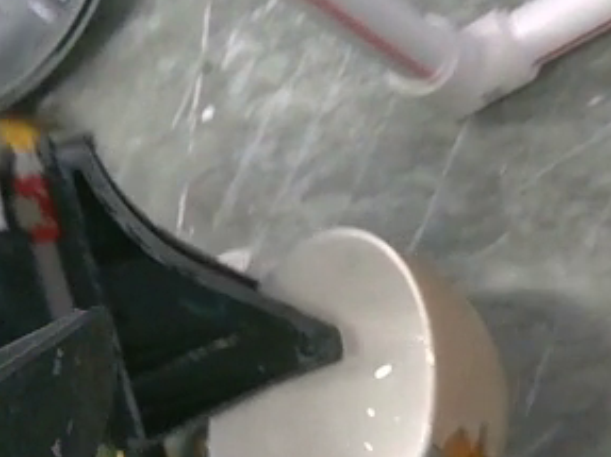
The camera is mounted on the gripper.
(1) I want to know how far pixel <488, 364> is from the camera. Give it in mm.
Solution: roughly 292 mm
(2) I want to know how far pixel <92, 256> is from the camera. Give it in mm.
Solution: roughly 294 mm
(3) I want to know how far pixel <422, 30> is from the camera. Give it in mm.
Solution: roughly 337 mm
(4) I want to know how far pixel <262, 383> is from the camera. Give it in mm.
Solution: roughly 334 mm
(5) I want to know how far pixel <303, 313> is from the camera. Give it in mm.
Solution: roughly 339 mm
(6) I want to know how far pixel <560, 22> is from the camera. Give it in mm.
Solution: roughly 358 mm
